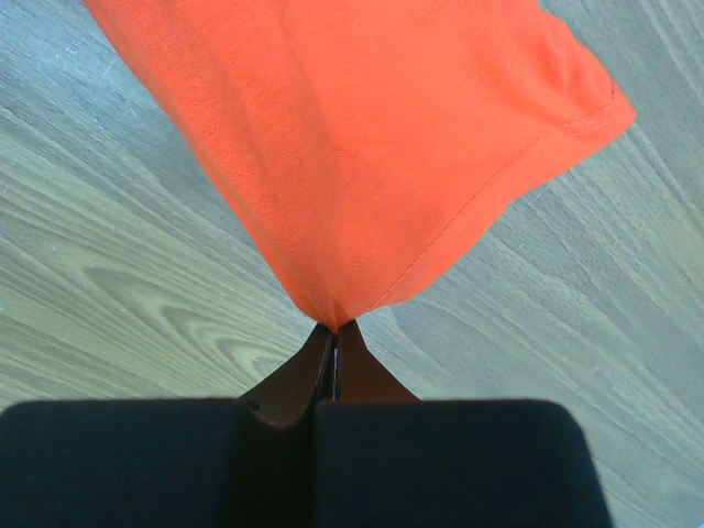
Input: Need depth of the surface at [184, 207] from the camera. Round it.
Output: 17 centimetres
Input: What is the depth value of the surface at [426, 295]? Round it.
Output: 21 centimetres
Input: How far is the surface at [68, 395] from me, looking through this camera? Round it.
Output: 22 centimetres
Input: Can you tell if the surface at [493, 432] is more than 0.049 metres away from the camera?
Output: no
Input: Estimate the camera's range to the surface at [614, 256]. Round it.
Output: 21 centimetres
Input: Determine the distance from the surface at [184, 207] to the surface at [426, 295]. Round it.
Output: 12 centimetres
